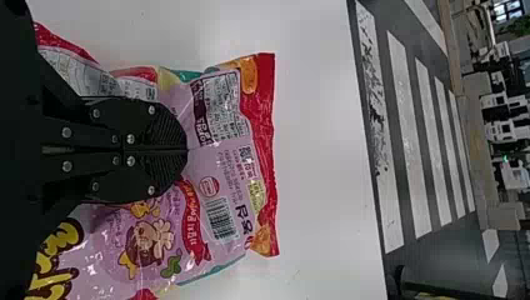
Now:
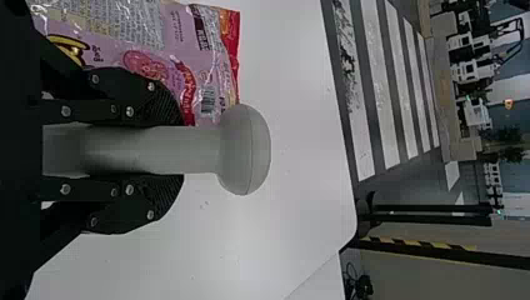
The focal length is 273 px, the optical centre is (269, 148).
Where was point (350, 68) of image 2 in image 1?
[379, 127]
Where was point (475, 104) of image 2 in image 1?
[514, 166]
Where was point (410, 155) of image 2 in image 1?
[443, 222]
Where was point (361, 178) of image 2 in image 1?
[389, 249]
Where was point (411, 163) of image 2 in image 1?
[445, 230]
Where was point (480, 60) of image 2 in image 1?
[517, 120]
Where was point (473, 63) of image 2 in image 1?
[509, 123]
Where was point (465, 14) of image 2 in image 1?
[498, 74]
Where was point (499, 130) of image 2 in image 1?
out of view
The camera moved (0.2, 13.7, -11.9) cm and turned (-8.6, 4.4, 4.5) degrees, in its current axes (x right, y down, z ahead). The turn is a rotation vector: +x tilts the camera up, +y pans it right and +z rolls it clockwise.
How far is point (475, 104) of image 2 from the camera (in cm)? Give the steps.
Match in image 1: (514, 166)
Lens distortion: small
Corrected for the turn = (514, 166) rotated by (8.6, -4.4, -4.5) degrees = (479, 108)
Shift in x = 479 - 475 = 4 px, too small to triangulate
Estimated depth ≈ 749.2 cm
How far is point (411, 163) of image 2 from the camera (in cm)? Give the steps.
Match in image 1: (445, 230)
Lens distortion: small
Corrected for the turn = (445, 230) rotated by (8.6, -4.4, -4.5) degrees = (416, 172)
Shift in y = 172 - 163 = 9 px, too small to triangulate
Estimated depth ≈ 378.9 cm
